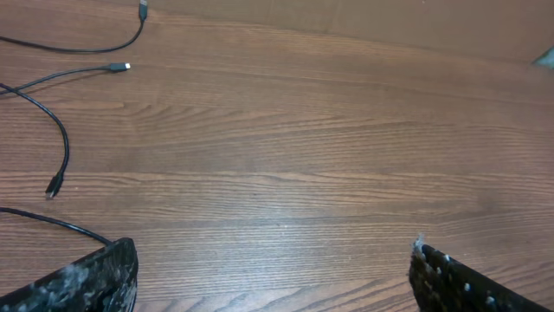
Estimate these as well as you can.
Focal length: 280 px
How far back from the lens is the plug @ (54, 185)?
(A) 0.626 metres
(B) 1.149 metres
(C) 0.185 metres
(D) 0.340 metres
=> D
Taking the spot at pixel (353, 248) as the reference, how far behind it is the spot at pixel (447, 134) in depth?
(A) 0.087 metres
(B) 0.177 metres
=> B
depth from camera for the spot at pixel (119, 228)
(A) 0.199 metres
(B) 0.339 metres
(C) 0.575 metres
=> B
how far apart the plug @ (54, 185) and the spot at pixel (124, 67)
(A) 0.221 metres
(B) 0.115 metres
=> A
